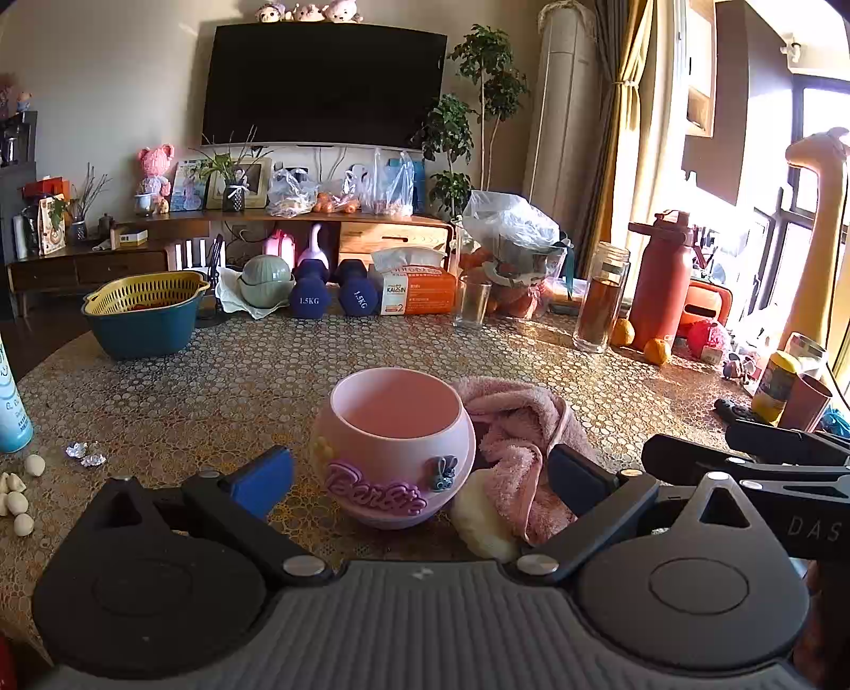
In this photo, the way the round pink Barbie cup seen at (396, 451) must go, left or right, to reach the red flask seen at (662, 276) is right.
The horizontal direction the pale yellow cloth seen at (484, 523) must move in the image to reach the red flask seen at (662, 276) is right.
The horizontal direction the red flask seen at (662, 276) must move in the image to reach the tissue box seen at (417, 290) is left.
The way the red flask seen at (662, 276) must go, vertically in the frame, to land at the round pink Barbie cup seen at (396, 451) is down.
